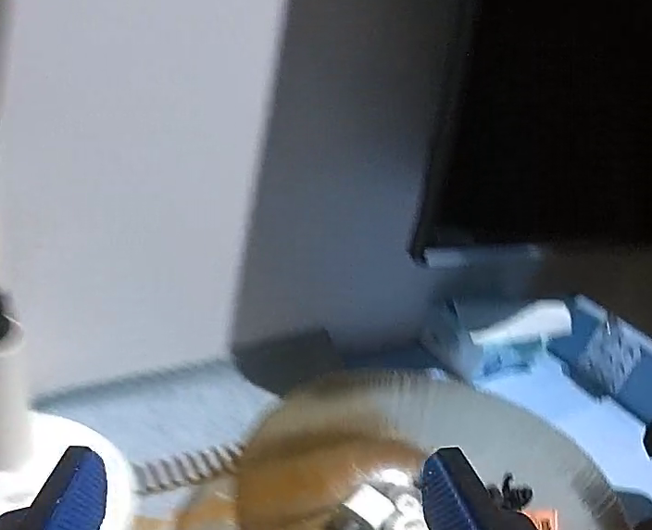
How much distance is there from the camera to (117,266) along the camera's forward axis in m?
0.399

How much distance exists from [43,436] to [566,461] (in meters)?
0.388

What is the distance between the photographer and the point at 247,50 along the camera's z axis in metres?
0.387

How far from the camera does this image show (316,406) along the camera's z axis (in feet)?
1.305

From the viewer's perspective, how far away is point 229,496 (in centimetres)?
37.7

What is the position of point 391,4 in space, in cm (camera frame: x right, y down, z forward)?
(5.8, -21.5, 43.5)

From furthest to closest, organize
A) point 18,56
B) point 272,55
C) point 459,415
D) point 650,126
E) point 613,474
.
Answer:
1. point 650,126
2. point 613,474
3. point 459,415
4. point 272,55
5. point 18,56

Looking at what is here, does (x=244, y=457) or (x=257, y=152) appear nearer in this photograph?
(x=244, y=457)

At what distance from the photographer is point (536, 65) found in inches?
15.83

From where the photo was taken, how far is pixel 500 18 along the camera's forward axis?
0.365 m

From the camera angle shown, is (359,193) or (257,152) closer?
(257,152)

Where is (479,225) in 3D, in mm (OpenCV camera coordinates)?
(122, -32, 442)

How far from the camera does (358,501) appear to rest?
1.174 feet

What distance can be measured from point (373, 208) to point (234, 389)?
0.671 feet

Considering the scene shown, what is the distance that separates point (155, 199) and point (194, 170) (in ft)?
0.118

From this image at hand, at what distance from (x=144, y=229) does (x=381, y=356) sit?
299mm

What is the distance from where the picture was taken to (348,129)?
46.6cm
